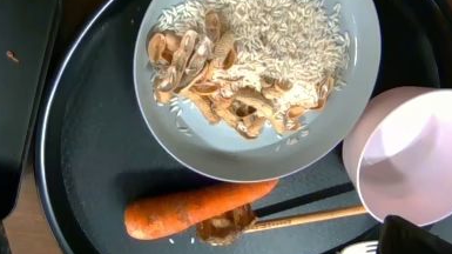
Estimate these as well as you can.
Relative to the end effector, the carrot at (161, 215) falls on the left.
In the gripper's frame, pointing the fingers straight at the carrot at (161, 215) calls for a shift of 27 millimetres to the left and 137 millimetres down.
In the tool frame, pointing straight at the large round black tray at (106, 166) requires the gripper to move down.
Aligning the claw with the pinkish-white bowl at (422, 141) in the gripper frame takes 204 millimetres to the right and 110 millimetres down.
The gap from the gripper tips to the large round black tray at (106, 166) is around 224 millimetres.
